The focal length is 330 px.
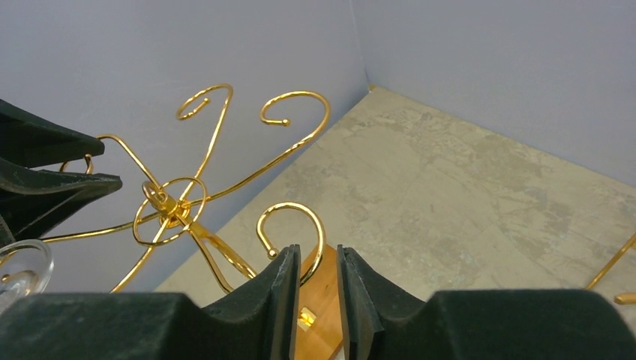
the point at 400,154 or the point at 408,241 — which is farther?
the point at 400,154

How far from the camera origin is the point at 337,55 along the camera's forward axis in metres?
0.65

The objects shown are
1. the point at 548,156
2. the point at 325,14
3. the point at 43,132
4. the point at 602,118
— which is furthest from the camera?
the point at 325,14

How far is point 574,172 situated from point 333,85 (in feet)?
1.48

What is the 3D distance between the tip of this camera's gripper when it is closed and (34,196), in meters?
0.20

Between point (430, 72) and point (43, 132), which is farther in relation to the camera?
point (430, 72)

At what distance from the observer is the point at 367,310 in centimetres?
6.7

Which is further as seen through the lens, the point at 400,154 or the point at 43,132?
the point at 400,154

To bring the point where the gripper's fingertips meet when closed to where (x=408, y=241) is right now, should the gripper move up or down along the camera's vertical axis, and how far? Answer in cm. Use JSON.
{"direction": "down", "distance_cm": 6.1}

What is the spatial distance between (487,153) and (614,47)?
0.719 ft

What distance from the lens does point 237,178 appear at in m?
0.63

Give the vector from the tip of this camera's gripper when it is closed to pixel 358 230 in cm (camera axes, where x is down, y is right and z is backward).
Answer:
(4.9, 5.8, -38.7)

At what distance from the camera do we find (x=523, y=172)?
0.51 metres

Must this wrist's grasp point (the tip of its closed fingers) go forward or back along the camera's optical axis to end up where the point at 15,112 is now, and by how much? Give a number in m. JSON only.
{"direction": "forward", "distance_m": 0.064}

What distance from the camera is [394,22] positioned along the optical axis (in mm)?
568

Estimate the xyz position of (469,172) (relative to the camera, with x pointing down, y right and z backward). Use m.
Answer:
(-0.021, 0.241, -0.537)

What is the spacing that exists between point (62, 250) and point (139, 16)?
353 mm

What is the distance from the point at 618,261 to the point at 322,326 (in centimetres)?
38.6

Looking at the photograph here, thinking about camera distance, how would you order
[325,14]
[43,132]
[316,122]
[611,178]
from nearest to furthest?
1. [43,132]
2. [611,178]
3. [325,14]
4. [316,122]

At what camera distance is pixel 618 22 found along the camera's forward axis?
342mm

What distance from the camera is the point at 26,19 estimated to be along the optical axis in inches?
13.64

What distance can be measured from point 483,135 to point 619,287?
29.0 centimetres

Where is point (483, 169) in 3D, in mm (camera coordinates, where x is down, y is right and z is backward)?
(-25, 262, -534)

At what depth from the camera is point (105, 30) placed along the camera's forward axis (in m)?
0.39

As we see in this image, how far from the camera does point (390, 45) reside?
616 millimetres

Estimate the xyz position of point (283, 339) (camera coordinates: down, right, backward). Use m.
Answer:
(0.040, -0.011, -0.083)

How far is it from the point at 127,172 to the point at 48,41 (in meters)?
0.19
